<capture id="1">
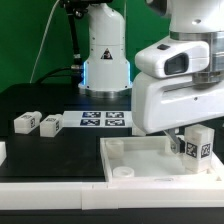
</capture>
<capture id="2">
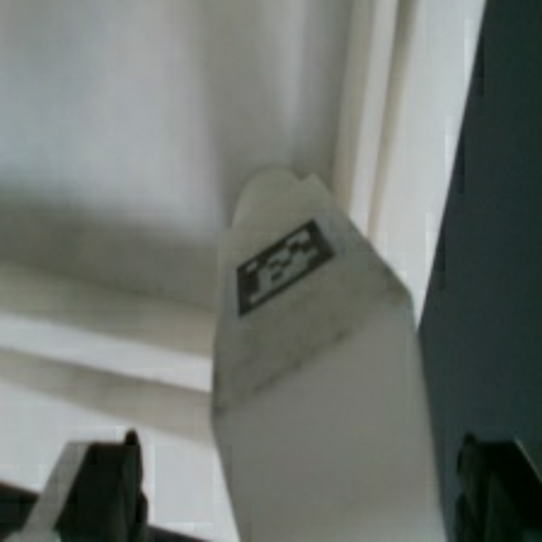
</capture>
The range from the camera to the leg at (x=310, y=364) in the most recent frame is 54 mm.
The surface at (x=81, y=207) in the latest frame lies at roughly 131 mm from the camera.
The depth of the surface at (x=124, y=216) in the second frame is 133 mm.
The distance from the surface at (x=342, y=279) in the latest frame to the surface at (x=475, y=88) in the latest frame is 111 mm.
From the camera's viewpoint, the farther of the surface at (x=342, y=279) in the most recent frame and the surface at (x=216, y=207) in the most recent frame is the surface at (x=216, y=207) in the most recent frame.
